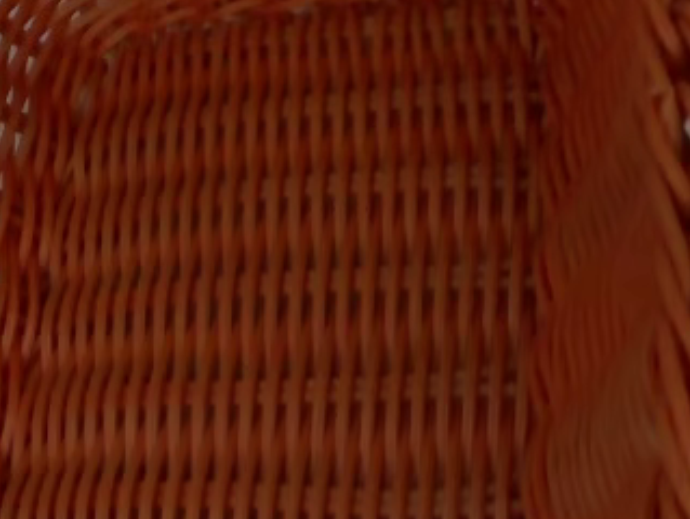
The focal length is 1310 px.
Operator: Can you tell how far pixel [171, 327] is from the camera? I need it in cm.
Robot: That's 34.0cm.
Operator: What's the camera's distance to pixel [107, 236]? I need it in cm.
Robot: Approximately 35.5cm.
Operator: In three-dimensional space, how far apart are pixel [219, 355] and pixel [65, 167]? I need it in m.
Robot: Straight line: 0.077m.
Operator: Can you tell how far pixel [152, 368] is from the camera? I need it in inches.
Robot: Estimated at 13.2in.
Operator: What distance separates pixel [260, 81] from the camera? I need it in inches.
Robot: Roughly 14.1in from the viewpoint.
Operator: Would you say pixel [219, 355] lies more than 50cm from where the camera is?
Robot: no
